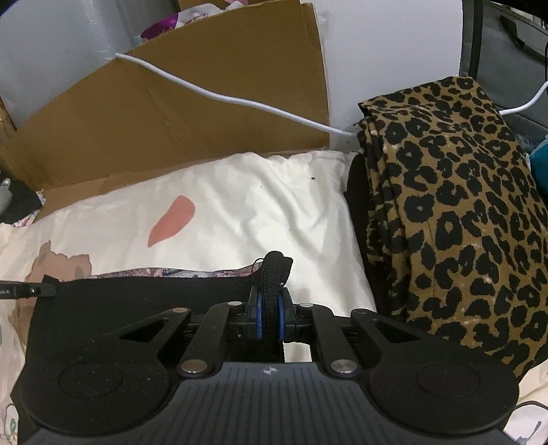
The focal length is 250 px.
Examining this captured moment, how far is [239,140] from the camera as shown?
338 millimetres

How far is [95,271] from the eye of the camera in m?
0.269

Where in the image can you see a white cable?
[222, 97]

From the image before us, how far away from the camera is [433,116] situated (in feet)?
0.667

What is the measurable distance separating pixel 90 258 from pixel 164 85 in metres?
0.257

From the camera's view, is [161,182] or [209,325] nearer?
[209,325]

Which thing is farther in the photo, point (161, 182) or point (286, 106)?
point (161, 182)

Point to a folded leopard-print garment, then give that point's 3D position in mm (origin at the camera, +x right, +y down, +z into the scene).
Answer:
(452, 213), at (123, -13, 141)

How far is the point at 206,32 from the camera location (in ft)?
0.717

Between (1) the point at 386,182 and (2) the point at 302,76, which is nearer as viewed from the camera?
(1) the point at 386,182

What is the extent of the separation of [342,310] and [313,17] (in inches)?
11.48

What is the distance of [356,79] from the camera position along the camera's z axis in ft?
0.856

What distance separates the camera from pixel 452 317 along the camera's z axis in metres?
0.127

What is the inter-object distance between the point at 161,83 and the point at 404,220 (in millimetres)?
332

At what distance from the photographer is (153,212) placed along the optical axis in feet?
1.035

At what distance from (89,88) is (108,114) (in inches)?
2.46

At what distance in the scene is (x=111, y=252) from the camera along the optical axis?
11.26 inches

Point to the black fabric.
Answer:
(137, 308)

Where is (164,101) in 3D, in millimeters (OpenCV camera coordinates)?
(-151, -185, 305)

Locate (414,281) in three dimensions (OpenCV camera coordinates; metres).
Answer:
(0.088, 0.030, 0.138)
